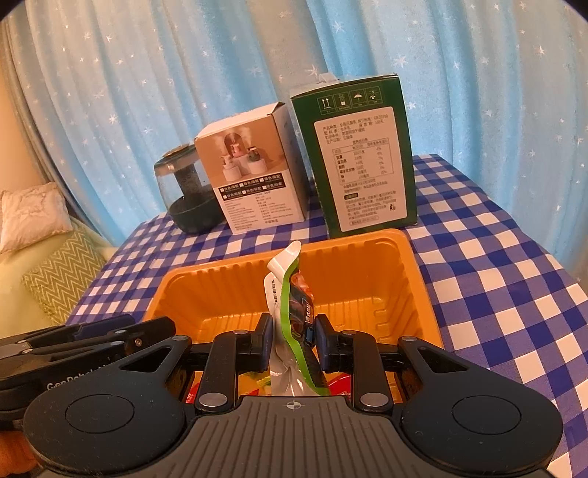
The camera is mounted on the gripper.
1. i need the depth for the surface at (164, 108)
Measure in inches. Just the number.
26.8
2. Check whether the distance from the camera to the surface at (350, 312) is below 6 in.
no
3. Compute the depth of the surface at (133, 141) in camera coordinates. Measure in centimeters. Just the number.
78.9
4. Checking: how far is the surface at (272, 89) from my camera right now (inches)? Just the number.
25.0
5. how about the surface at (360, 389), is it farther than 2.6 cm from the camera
yes
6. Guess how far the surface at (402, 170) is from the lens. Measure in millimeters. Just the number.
311
